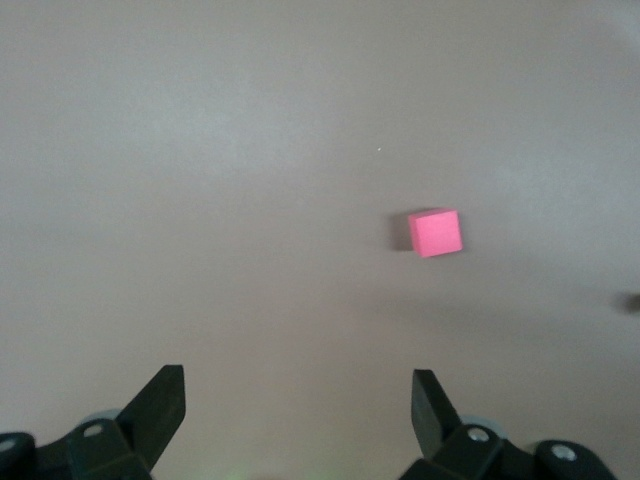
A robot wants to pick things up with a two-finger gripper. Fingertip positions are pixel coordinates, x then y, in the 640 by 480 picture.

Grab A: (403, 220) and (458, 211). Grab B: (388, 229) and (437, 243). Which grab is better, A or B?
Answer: A

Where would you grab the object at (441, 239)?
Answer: [[431, 203], [435, 259]]

